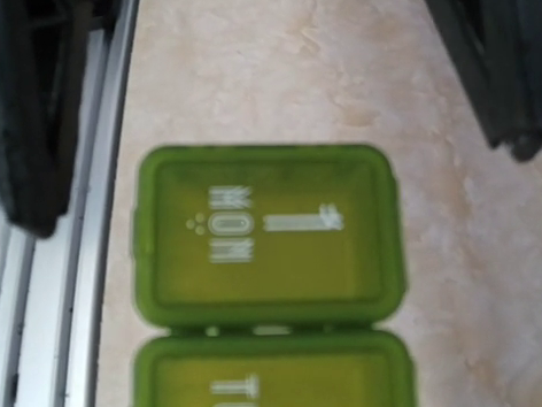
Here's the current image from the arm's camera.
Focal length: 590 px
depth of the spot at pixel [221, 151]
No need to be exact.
I'd estimate 9 centimeters.

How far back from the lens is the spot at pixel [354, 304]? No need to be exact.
Close to 8 centimeters.

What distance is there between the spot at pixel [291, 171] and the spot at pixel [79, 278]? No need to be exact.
Around 24 centimeters.

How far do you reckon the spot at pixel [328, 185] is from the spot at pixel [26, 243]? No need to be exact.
27 centimeters

